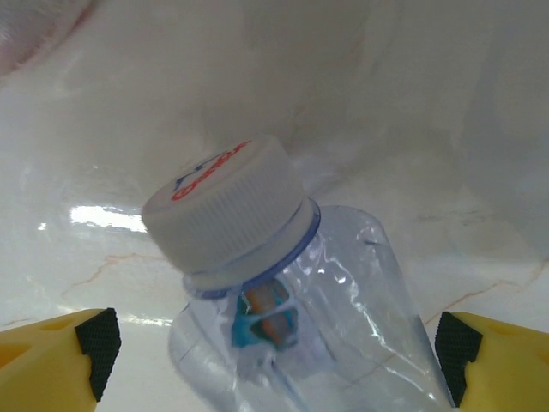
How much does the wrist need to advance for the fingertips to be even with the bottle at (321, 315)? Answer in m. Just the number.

0.010

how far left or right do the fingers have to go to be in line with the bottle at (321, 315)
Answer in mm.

right: 14

